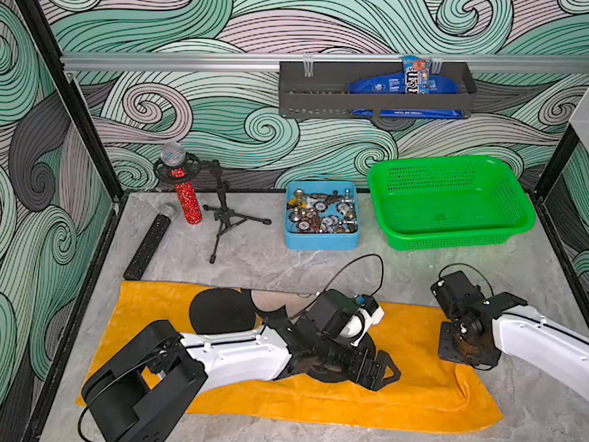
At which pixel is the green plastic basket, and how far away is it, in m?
(454, 202), 1.197 m
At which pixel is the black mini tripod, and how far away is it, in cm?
(226, 217), 109.3 cm
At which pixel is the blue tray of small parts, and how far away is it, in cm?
(324, 215), 117.3 cm
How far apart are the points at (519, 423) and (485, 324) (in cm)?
34.7
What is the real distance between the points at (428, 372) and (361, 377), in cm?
21.8
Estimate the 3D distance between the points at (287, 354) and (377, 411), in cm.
32.0
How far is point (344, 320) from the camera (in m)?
0.708
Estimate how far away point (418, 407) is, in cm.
84.9
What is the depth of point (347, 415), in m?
0.851
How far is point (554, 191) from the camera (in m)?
1.233
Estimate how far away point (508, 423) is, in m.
0.847
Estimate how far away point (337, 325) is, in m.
0.706
